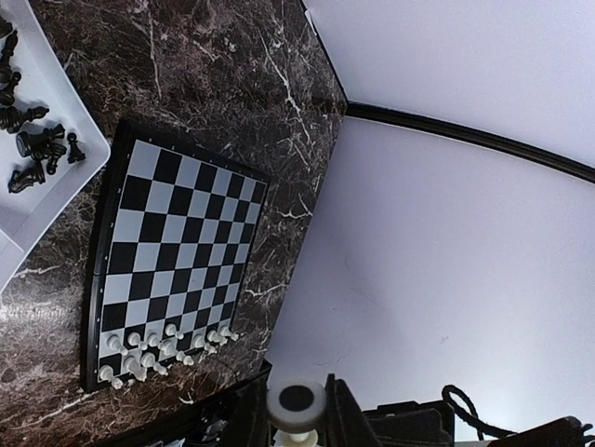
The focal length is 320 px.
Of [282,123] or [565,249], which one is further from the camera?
[565,249]

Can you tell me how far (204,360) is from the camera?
493mm

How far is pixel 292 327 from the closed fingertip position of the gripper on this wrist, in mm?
748

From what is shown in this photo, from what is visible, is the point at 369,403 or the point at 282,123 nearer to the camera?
the point at 282,123

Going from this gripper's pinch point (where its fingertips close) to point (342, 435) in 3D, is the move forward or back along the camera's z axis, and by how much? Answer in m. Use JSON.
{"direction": "back", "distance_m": 0.029}

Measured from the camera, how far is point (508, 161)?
0.675 m

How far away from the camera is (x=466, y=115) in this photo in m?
0.654

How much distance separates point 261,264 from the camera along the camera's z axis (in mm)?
589

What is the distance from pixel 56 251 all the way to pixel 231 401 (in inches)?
19.91

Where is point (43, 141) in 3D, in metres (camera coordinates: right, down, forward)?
(-0.182, -0.062, 0.181)

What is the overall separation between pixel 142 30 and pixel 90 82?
0.071m

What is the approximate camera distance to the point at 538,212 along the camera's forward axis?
626 mm

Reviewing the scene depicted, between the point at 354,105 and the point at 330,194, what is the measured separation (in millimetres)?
254

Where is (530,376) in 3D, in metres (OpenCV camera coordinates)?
(0.589, 0.371, 0.564)

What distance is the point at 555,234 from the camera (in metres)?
0.601

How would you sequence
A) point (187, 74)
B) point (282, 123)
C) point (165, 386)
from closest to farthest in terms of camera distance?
point (187, 74) < point (165, 386) < point (282, 123)

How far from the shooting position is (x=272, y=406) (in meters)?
0.082

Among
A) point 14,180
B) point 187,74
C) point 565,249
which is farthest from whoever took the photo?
point 565,249

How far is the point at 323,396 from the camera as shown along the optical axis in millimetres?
84

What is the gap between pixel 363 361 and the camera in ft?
2.391

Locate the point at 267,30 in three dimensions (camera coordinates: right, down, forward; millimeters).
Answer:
(-32, -274, 394)

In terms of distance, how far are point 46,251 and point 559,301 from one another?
37.41 inches

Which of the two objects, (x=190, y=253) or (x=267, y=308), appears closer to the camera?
(x=190, y=253)

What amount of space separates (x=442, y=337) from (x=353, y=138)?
0.562 m

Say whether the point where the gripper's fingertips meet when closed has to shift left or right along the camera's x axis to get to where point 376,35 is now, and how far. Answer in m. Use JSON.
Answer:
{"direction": "right", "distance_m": 0.157}

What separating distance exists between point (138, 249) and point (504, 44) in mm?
604

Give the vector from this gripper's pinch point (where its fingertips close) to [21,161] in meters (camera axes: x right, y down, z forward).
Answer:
(-0.201, -0.101, 0.083)
